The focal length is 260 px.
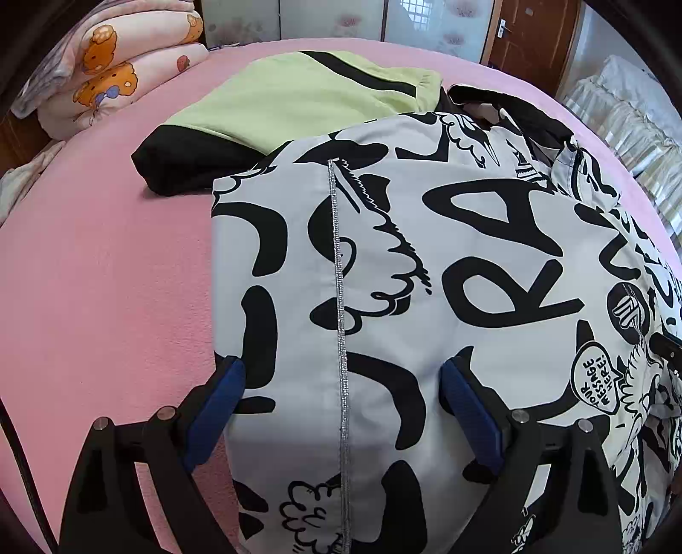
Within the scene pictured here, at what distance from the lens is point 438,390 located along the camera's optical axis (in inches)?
3.96

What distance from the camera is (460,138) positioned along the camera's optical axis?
0.17m

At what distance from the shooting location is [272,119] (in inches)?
6.69

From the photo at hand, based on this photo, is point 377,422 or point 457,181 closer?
point 377,422

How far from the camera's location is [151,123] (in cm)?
29.2

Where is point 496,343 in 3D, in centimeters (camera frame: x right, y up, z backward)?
(7.7, -2.6, -11.1)

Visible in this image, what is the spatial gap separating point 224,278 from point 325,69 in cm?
30.5

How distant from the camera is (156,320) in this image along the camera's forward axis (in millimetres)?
126

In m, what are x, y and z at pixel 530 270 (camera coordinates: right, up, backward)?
(0.112, 0.011, -0.125)

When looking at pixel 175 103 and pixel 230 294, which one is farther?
pixel 175 103

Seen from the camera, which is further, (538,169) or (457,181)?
(538,169)

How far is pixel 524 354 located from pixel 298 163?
164 mm

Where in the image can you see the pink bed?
(107, 277)

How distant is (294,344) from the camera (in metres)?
0.11

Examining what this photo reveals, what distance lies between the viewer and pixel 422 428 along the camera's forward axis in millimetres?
92

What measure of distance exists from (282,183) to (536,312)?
16.0cm

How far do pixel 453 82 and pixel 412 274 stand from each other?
60.4 centimetres

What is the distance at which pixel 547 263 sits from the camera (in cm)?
12.6
